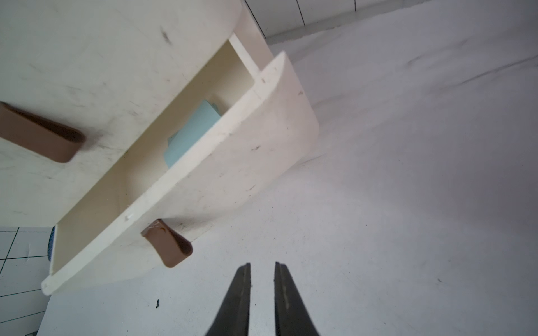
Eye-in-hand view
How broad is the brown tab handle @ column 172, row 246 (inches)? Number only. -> 0.8
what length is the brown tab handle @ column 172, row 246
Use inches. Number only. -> 1.3
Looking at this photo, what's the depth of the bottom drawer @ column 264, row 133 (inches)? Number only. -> 4.5
